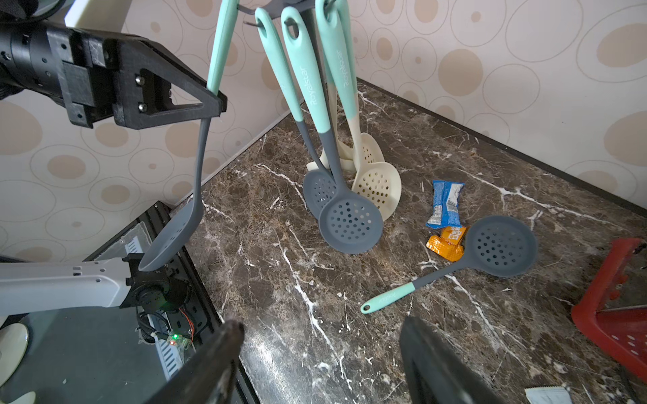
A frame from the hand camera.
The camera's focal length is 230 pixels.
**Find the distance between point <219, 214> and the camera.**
24.3 inches from the camera.

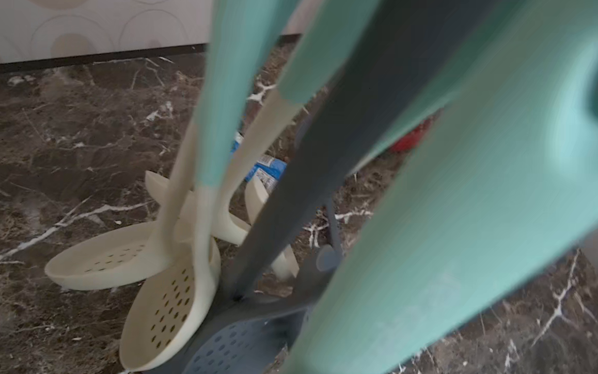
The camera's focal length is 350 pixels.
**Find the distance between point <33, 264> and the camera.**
13.5 inches from the camera.

